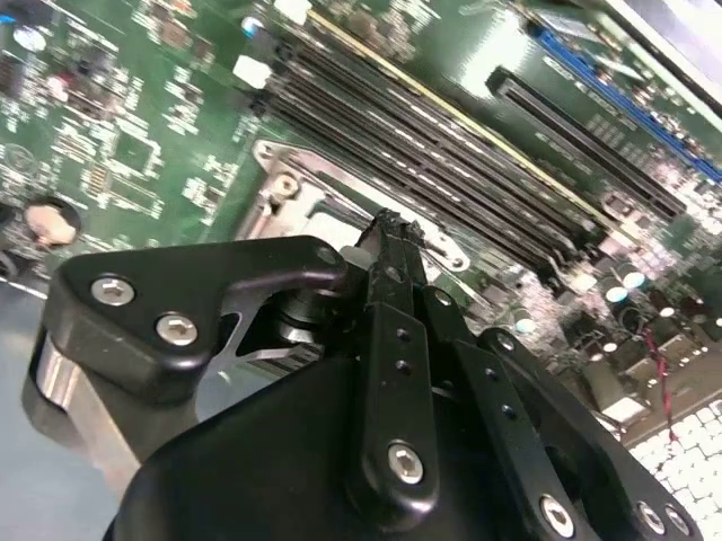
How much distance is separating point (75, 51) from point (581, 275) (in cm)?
20.7

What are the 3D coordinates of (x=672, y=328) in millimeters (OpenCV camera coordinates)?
(143, 27, 201)

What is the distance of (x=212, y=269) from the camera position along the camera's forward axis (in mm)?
85

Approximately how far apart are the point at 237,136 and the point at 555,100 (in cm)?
11.8

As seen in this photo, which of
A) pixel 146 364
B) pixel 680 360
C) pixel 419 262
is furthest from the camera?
pixel 680 360

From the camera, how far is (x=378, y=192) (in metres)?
0.18

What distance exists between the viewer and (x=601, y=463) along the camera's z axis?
0.281ft

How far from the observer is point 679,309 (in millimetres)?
205

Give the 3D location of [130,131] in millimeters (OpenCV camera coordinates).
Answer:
(-88, -53, 172)

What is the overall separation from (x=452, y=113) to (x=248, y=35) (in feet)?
0.24

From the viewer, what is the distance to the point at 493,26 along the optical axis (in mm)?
146

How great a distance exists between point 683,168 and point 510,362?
0.402 ft

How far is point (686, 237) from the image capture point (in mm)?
186

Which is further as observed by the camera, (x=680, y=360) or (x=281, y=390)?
(x=680, y=360)

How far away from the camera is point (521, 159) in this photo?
16.9 cm

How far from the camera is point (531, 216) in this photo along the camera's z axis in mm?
184

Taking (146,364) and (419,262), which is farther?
(419,262)

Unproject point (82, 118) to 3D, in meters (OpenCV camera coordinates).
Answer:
(-0.106, -0.058, 0.170)

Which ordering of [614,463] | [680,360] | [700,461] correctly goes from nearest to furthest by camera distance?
[614,463] → [700,461] → [680,360]

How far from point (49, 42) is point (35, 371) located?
5.40 inches

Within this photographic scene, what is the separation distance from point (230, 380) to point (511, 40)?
200mm

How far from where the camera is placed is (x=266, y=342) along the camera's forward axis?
0.11 m

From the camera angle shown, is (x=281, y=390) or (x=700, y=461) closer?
(x=281, y=390)
